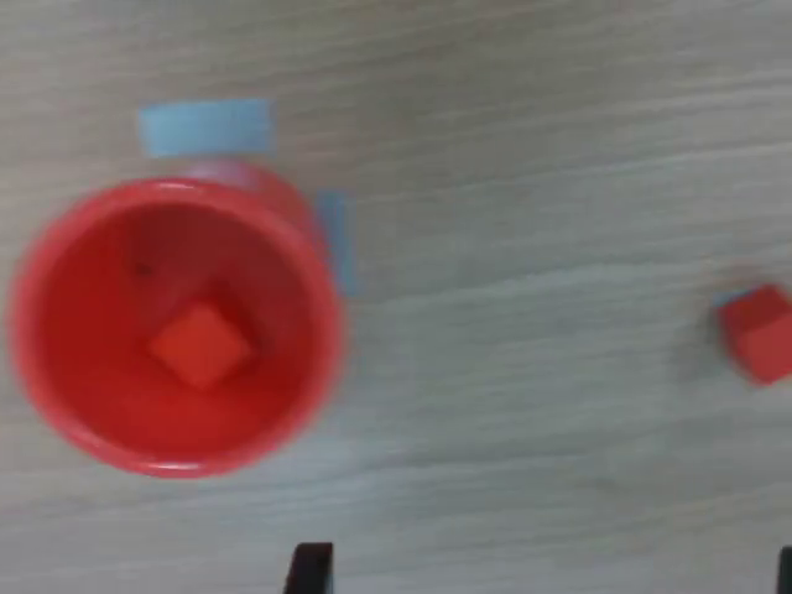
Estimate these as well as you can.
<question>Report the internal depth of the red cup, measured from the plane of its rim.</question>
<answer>~2.7 inches.</answer>
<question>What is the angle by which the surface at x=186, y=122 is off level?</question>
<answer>~0°.</answer>
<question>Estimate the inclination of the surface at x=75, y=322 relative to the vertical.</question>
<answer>~4°.</answer>
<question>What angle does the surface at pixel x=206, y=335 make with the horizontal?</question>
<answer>~1°.</answer>
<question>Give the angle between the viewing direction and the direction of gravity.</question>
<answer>~22°.</answer>
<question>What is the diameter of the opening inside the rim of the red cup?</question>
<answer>~3.4 inches.</answer>
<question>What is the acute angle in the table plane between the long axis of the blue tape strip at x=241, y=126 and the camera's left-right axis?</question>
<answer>~2°.</answer>
